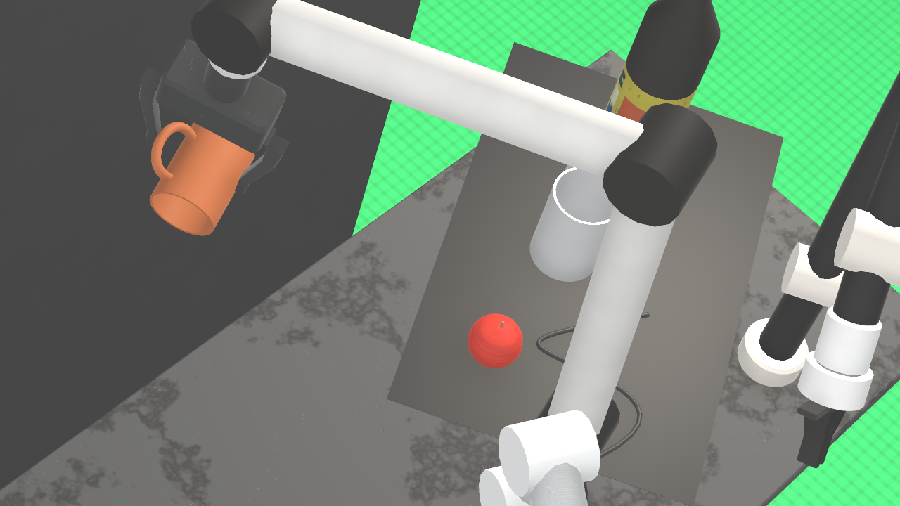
Judging from the image, how far is the spot at (583,270) from the mug at (196,178)? Answer in feet.
Answer: 1.7
I want to know how far the mug at (196,178) is from the camera. Answer in feet.
Answer: 7.4
Say the depth of the spot at (498,131). Answer in feet.
Answer: 6.4
please estimate depth for the spot at (876,356)
Answer in feet.
Answer: 8.6
How much distance lies between the spot at (876,356) and the spot at (601,228), point to point? Answer in feet.
Answer: 1.2
Say the depth of the spot at (256,383). Answer in feet.
Answer: 7.9
Find the depth of the spot at (499,488). Answer in feet.
Answer: 7.0
